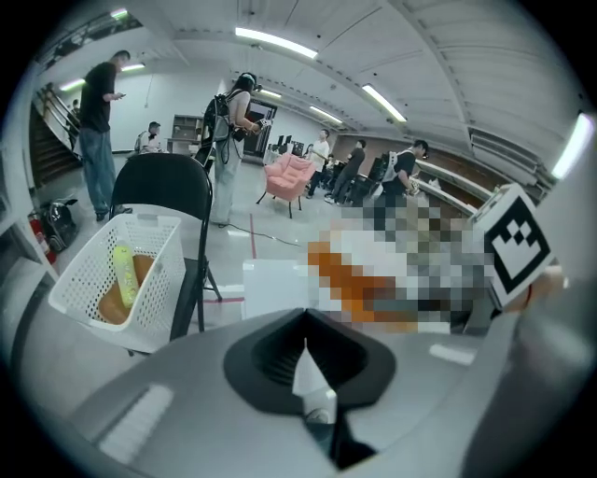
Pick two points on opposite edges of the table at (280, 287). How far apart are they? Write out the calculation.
Actual span ~ 24.9 cm
Edges: (243, 289), (308, 286)
Span in the image = sqrt((308 - 243)**2 + (289 - 286)**2) = 65 px
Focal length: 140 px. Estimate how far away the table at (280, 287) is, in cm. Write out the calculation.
Distance = focal length * actual span / span in the image = 140 * 24.9 / 65 = 53.6 cm
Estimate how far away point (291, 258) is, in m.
1.344
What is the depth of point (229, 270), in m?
0.987
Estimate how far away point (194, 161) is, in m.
0.358
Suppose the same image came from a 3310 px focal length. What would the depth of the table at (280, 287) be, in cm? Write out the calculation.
Distance = focal length * actual span / span in the image = 3310 * 24.9 / 65 = 1268.0 cm
